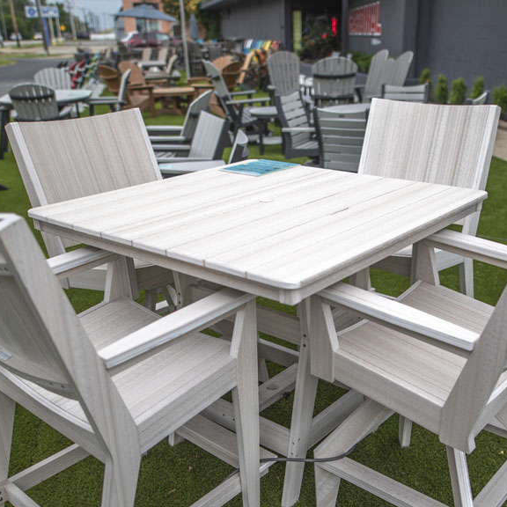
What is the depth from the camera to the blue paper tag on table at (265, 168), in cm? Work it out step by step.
Edges: (221, 170), (299, 164)
Physical span parallel to the image plane ≈ 34.7 cm
Span in the image = √((299 − 221)² + (170 − 164)²) = 78 px
Focal length ≈ 490 px
Depth = focal length × physical span / span in the image = 490 × 34.7 / 78 = 218.0 cm
